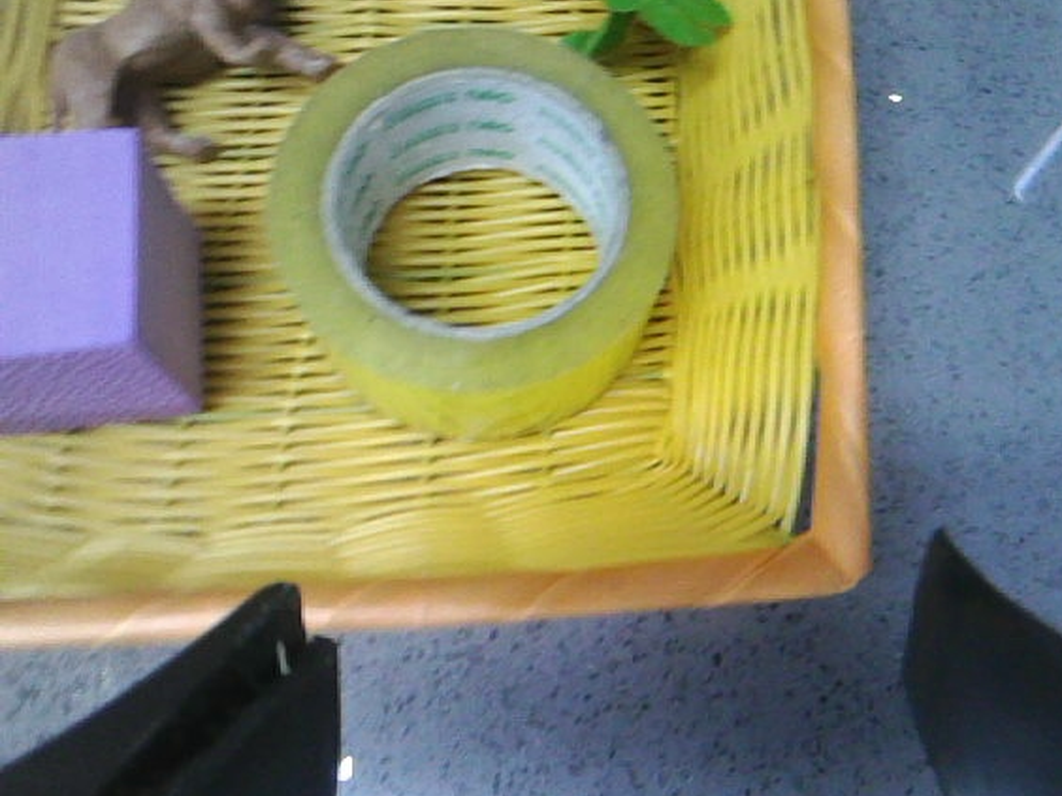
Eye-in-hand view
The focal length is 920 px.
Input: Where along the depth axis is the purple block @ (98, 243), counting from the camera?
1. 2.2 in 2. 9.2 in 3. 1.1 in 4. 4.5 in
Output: 2.
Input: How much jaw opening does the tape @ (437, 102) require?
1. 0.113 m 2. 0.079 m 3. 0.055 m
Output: 1.
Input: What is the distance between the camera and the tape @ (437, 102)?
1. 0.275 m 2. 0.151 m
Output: 1.
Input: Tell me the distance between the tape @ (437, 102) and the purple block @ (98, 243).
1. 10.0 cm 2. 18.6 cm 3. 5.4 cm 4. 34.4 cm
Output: 1.
